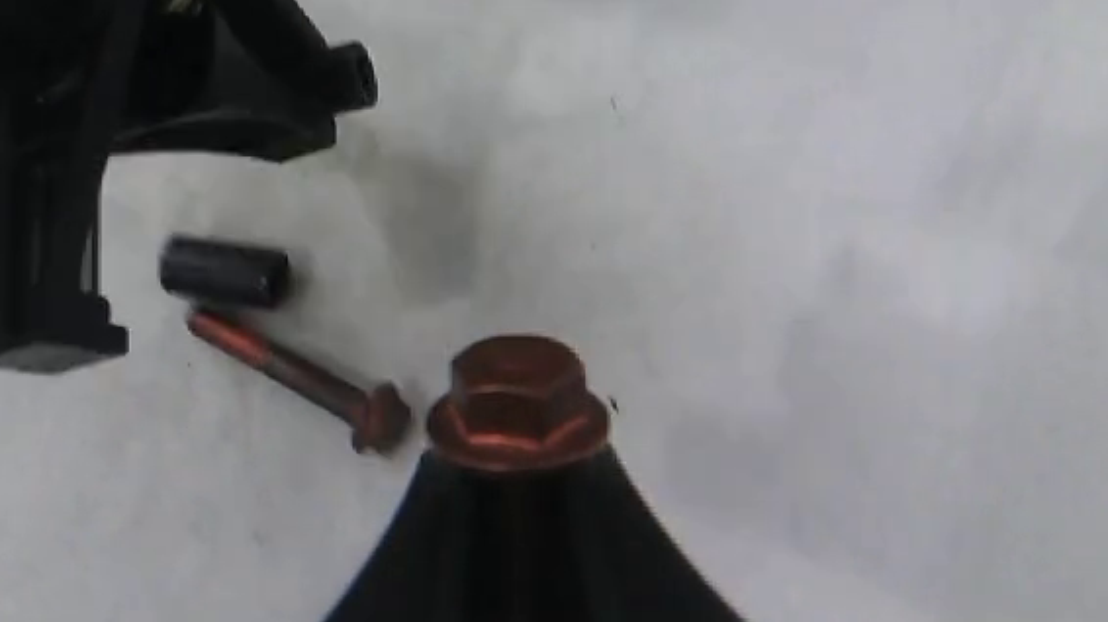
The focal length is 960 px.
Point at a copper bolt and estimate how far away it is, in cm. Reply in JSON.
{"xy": [521, 411], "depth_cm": 9.8}
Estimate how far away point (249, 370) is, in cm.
28.8
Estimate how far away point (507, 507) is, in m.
0.098
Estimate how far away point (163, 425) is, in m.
0.287
